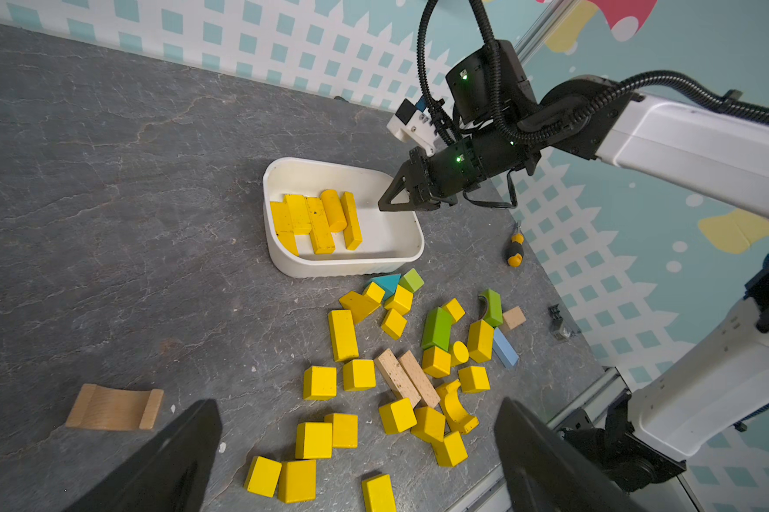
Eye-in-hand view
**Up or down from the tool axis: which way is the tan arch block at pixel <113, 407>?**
down

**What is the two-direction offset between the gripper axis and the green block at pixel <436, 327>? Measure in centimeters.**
right by 12.5 cm; down by 20.5 cm

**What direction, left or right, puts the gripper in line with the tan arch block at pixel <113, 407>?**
left

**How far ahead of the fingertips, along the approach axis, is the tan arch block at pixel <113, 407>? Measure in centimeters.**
10.7 cm

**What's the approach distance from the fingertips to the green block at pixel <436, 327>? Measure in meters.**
0.285 m

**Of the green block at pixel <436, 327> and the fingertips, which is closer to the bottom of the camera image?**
the fingertips

